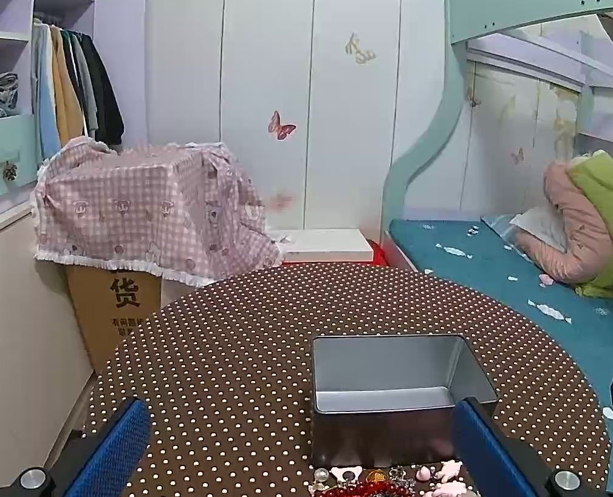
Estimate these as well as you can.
Seen from the camera, the spot at pixel (575, 56) lies at a depth of 1.1 m.
The spot at pixel (305, 50) appears at a camera distance of 1.5 m.
The distance of the spot at pixel (162, 79) from the spot at pixel (575, 56) is about 1.8 m.
The spot at pixel (217, 25) has a depth from the camera of 1.4 m.
The spot at pixel (44, 238) sits 0.9 m from the camera.
The real-world distance between the spot at pixel (44, 238) and the spot at pixel (552, 223) is approximately 1.8 m.
The actual distance between the spot at pixel (305, 50) and the spot at pixel (544, 212) is close to 1.2 m.
